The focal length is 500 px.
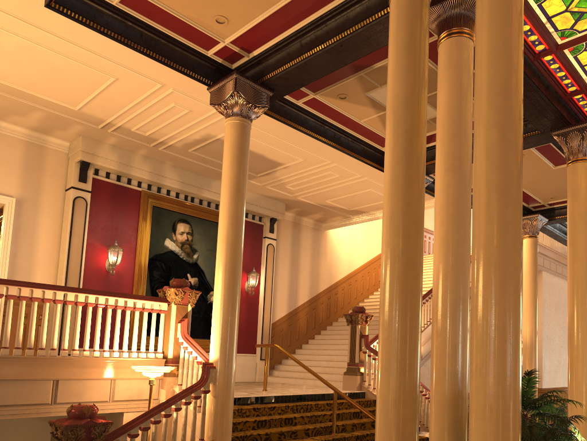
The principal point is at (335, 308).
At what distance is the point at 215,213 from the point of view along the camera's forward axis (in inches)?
480

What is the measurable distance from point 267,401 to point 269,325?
5.06 metres

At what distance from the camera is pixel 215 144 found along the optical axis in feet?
32.4

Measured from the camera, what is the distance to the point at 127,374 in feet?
22.5

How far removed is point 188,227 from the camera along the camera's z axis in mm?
11686

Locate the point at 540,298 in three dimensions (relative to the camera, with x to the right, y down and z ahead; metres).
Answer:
(7.79, -0.42, 18.67)

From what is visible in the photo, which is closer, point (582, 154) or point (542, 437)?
point (542, 437)

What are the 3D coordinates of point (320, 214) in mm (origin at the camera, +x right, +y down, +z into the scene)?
(-386, -2743, 14416)

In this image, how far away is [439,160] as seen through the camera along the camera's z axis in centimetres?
482

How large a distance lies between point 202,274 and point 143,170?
2659 mm

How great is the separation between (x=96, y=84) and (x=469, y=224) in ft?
21.2

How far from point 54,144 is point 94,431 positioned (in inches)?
282

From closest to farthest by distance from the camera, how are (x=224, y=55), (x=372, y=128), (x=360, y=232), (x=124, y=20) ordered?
(x=124, y=20)
(x=224, y=55)
(x=372, y=128)
(x=360, y=232)

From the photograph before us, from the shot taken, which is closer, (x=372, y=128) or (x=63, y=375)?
(x=63, y=375)

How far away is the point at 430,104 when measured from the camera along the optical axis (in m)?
7.85

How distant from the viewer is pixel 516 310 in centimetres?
344

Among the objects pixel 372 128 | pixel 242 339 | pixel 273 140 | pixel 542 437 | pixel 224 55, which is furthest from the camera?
pixel 242 339

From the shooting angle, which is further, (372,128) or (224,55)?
(372,128)

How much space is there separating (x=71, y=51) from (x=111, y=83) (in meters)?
0.82

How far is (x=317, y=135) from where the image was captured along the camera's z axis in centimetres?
851

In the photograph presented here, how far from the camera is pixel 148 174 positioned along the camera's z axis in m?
10.6

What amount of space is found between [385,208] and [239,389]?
20.9ft

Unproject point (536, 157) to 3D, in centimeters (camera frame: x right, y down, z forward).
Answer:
(395, -297, 975)
